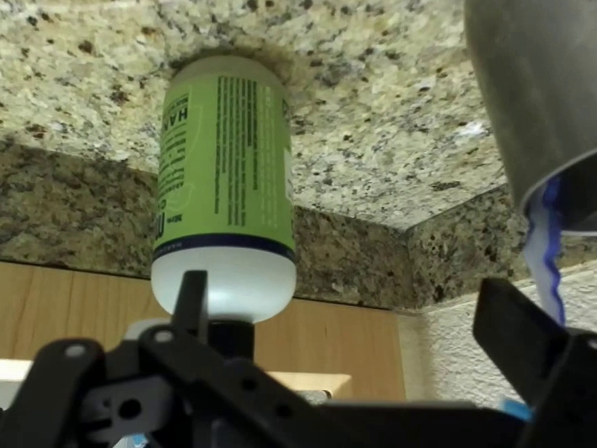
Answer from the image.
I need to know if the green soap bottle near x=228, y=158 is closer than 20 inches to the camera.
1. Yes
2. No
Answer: 1. Yes
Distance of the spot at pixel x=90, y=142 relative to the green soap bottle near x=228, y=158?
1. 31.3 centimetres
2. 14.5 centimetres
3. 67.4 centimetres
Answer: 2. 14.5 centimetres
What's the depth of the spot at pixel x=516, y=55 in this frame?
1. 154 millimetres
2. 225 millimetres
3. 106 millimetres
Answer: 1. 154 millimetres
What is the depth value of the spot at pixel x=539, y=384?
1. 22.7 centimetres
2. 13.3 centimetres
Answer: 2. 13.3 centimetres
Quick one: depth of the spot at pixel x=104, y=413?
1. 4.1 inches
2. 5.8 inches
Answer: 1. 4.1 inches
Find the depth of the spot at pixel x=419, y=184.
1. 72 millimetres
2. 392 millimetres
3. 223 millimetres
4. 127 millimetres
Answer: 2. 392 millimetres
